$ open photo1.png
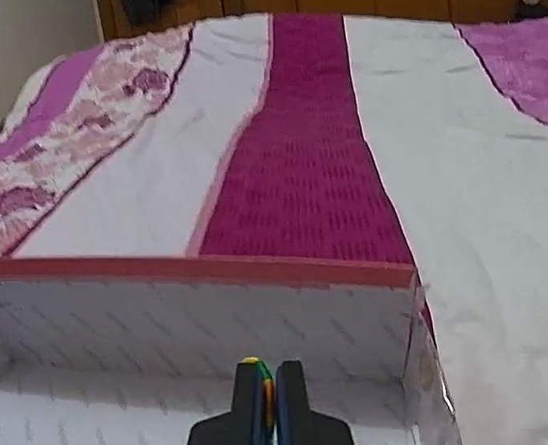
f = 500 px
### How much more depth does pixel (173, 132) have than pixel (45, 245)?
about 29.7cm

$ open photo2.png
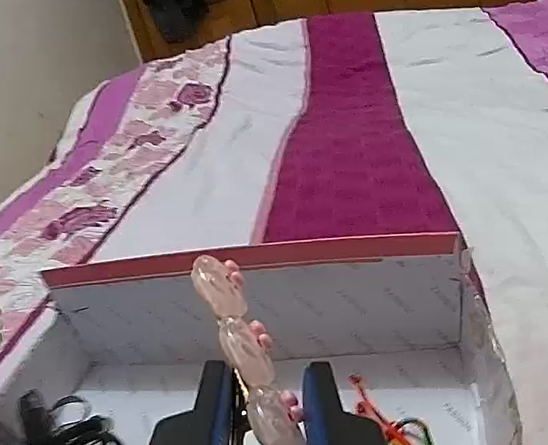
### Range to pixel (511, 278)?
about 30.4cm

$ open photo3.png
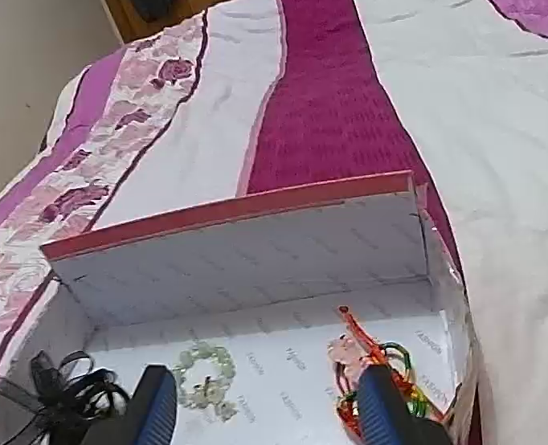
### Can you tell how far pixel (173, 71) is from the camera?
about 110.2cm

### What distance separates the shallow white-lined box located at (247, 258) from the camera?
about 31.6cm

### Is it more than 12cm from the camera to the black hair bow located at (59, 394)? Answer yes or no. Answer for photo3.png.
yes

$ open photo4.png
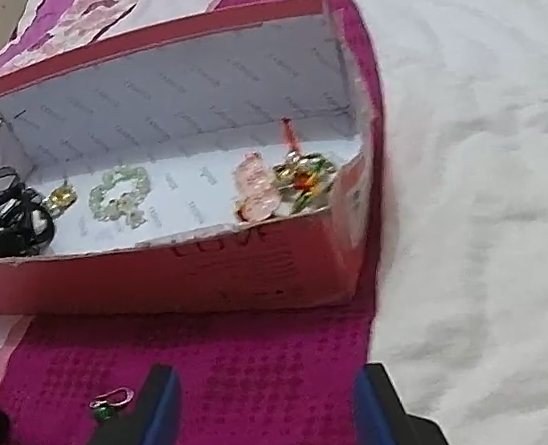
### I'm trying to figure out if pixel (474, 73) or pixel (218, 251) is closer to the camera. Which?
pixel (218, 251)

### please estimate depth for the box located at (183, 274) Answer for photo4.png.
about 19.2cm

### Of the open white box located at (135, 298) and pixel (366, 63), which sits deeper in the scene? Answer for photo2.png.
pixel (366, 63)

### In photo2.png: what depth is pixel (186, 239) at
about 49.3cm

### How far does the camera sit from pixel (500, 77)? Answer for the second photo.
about 78.2cm

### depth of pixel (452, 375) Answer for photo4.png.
about 15.5cm

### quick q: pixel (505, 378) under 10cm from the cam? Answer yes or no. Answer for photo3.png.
no

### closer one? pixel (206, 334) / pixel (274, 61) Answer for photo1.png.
pixel (206, 334)

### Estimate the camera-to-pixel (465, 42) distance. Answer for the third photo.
about 72.0cm

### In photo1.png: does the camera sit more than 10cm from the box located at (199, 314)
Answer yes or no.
yes

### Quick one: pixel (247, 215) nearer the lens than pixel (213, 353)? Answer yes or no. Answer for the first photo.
no

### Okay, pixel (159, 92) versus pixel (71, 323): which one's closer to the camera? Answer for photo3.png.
pixel (71, 323)

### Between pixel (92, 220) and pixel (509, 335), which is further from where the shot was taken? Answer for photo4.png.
pixel (92, 220)

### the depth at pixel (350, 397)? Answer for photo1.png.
about 25.3cm

